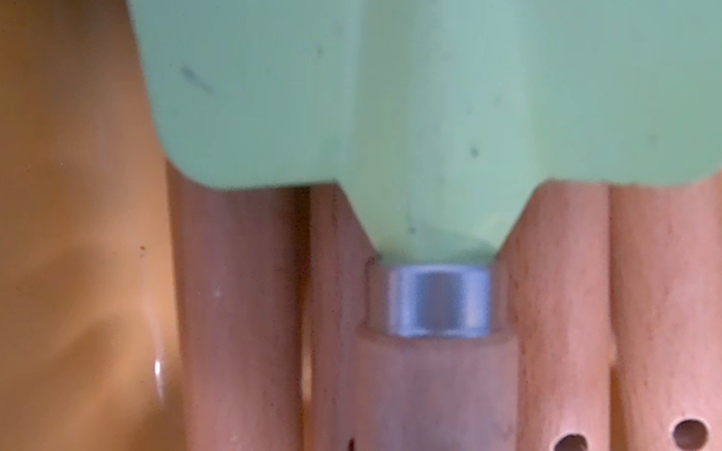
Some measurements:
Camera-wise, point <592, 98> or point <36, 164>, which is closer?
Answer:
point <592, 98>
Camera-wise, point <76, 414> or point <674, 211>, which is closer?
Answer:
point <674, 211>
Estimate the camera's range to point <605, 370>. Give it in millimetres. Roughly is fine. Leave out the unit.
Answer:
95
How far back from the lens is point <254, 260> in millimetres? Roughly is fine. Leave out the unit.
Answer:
95
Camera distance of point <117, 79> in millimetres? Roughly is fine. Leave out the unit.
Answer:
109
